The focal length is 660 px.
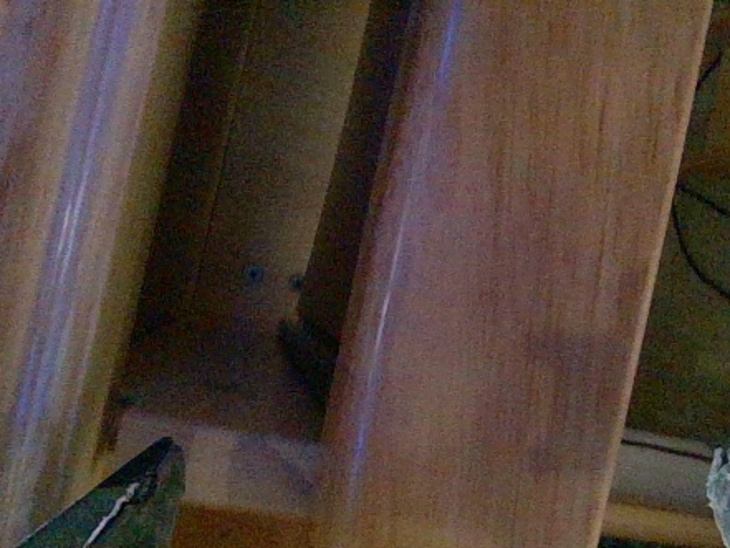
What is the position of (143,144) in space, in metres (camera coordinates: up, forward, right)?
(0.018, 0.094, -0.031)

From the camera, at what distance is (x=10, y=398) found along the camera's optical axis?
0.087m

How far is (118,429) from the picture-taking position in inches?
3.96

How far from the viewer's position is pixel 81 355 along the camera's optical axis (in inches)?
3.57

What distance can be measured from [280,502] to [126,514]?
0.102 feet

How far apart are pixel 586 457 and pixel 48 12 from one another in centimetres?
9.8

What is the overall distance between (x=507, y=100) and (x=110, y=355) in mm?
70

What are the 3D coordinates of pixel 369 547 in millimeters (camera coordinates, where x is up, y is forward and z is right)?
(-43, 100, 1)

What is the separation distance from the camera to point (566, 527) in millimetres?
100

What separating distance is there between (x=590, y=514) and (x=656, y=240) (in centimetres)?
4.4

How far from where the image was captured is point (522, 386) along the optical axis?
101mm

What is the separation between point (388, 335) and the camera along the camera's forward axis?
10.0cm

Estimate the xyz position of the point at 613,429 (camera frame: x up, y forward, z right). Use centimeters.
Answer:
(-2.4, 10.1, 3.9)

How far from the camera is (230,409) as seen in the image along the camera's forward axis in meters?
0.118

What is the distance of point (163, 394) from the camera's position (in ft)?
0.385

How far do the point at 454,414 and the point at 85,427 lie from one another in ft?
0.177

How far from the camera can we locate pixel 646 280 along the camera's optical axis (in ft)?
0.335
